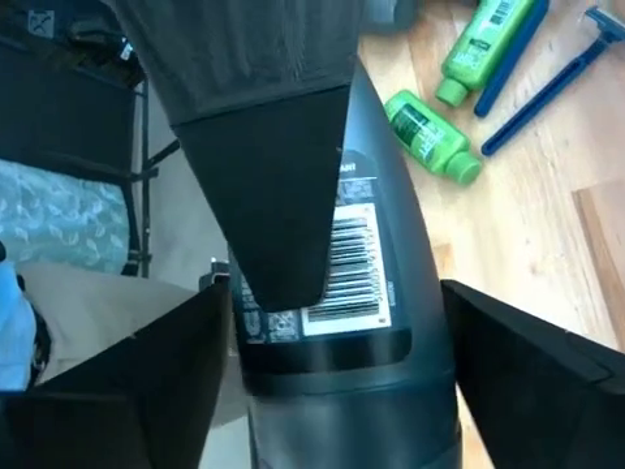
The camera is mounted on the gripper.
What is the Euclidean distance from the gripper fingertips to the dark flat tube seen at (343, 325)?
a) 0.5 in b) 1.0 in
b

